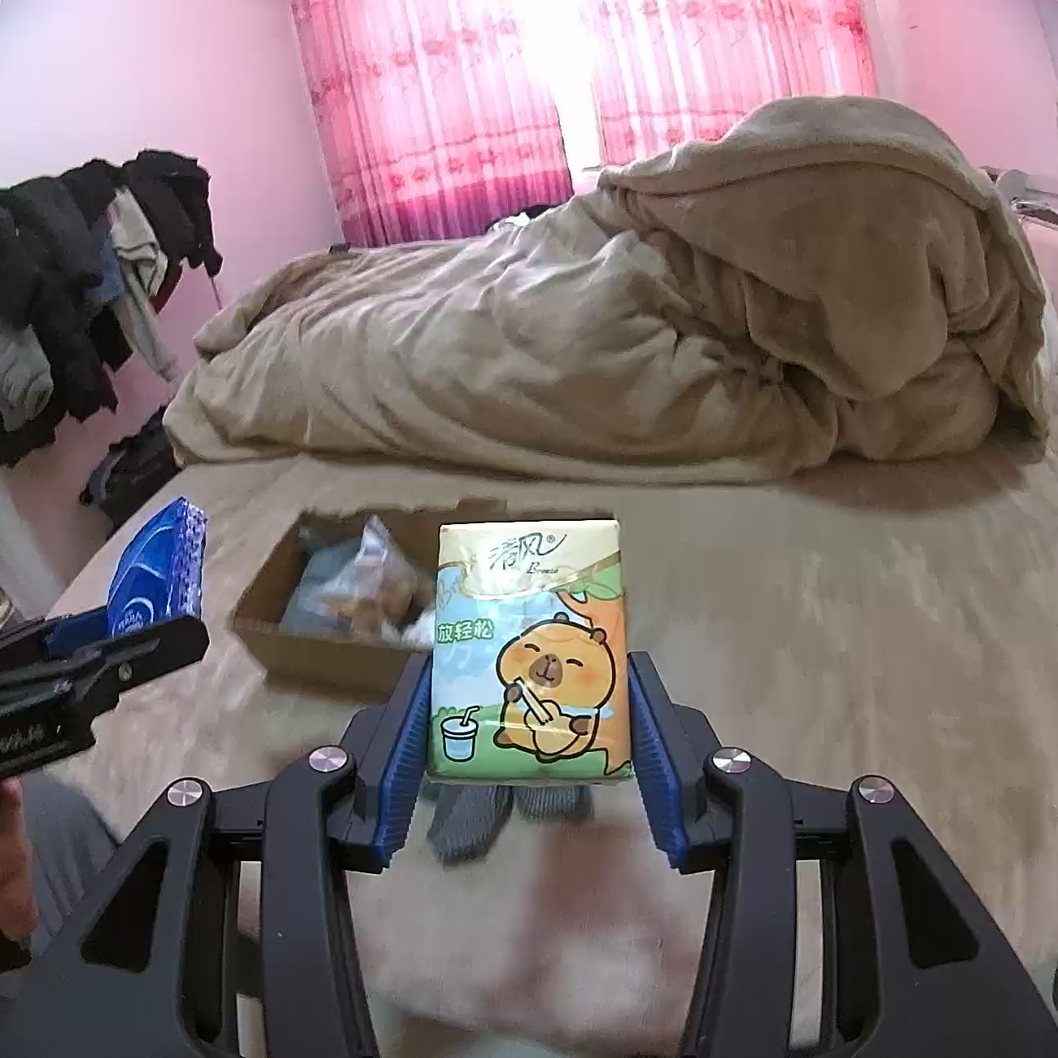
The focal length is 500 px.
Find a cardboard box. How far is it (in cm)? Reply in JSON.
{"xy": [361, 666], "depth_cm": 28.5}
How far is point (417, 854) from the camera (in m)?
0.23
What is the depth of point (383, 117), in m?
1.99
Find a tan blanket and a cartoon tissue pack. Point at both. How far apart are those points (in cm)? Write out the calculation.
Tan blanket: at (813, 284), depth ≈ 31.4 cm
Cartoon tissue pack: at (528, 659), depth ≈ 10.8 cm
Gap in the image plane ≈ 31.8 cm
Depth gap = 31.4 − 10.8 = 20.6 cm
Straight-line distance = √(gap in the image plane² + depth gap²) = √(31.8² + 20.6²) = 37.9 cm
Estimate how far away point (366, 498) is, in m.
0.53
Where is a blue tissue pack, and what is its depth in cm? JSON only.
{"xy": [158, 574], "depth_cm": 16.1}
